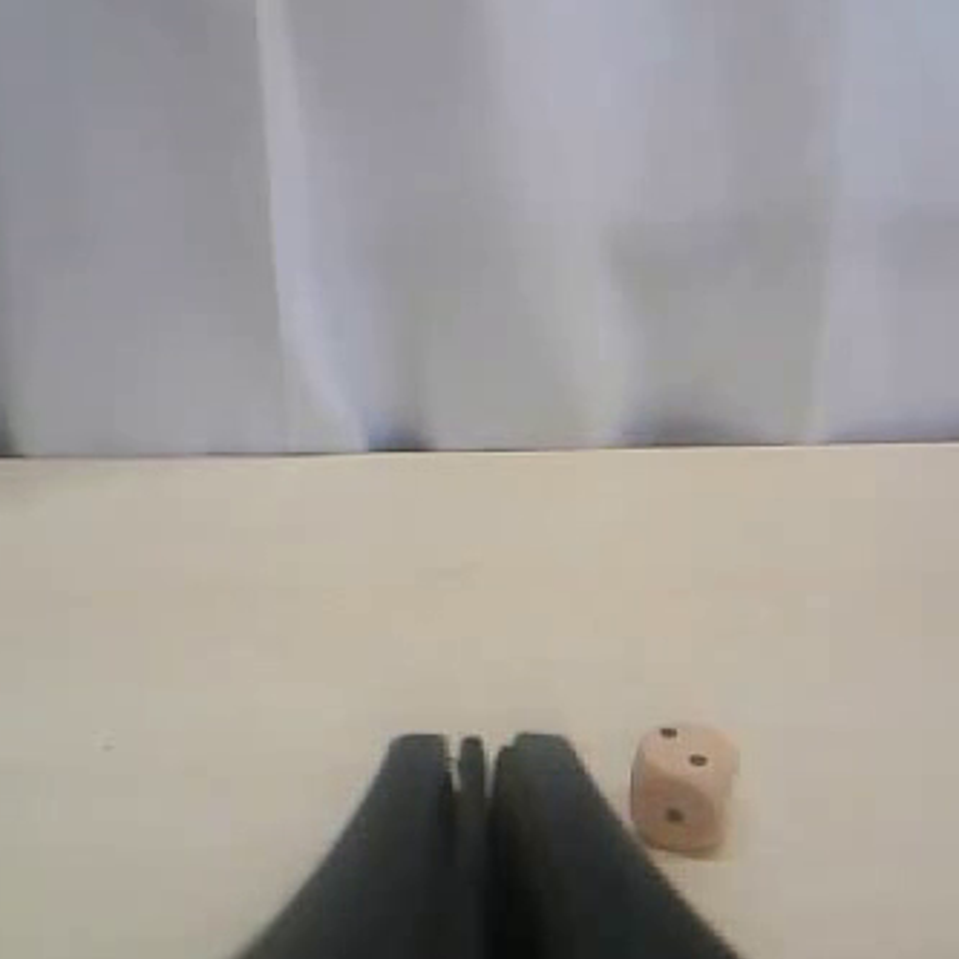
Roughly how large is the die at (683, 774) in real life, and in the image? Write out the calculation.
Real size ~ 3.7 cm
Edges: (670, 847), (693, 725)
Size in the image = sqrt((693 - 670)**2 + (847 - 725)**2) = 124 px
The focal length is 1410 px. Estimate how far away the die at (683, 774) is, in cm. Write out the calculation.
Distance from the camera = focal length * real size / size in the image = 1410 * 3.7 / 124 = 42.1 cm
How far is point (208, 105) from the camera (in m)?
0.611
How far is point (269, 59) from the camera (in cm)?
60.1
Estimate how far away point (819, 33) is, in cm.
60.7
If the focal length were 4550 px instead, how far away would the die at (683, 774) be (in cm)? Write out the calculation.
Distance from the camera = focal length * real size / size in the image = 4550 * 3.7 / 124 = 135.8 cm
